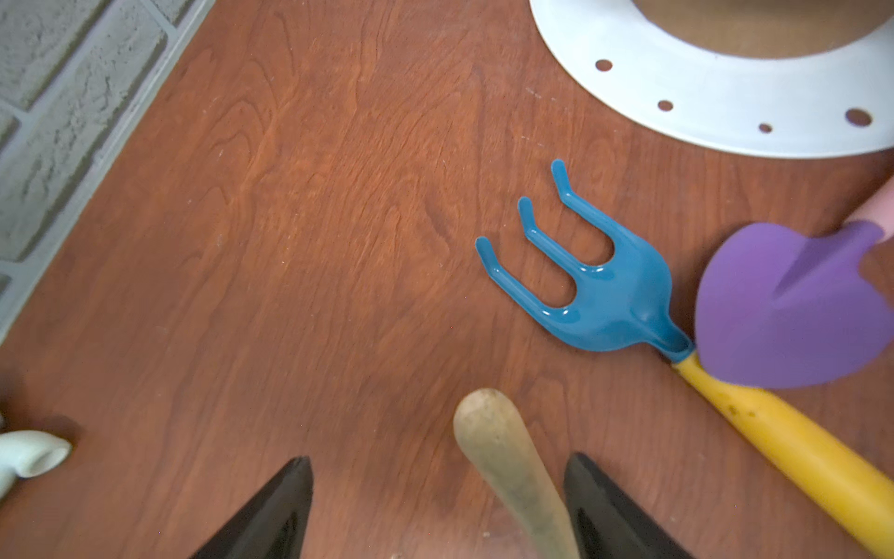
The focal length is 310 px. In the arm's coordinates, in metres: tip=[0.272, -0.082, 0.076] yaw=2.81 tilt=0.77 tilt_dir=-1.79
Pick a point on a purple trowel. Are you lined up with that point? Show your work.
Purple trowel: pixel (793, 321)
Spot straight below the gripper: (454, 435)
Gap right in the picture ≈ 0.163 m
Gap up in the picture ≈ 0.050 m
Picture right, in the arm's axes = (cos(yaw), sin(yaw)) = (cos(2.81), sin(2.81)) = (-0.946, 0.326)
Picture up, in the arm's axes = (-sin(yaw), cos(yaw)) = (-0.326, -0.946)
Move = gap right · picture right + gap up · picture up = 0.163 · (-0.946, 0.326) + 0.050 · (-0.326, -0.946) = (-0.170, 0.006) m
Target = tip + move = (0.272, -0.082) + (-0.170, 0.006) = (0.102, -0.076) m
Distance to move = √((-0.170)² + 0.006²) = 0.170 m
Lined up (within 0.02 m)? 0.170 ≥ 0.02, so no
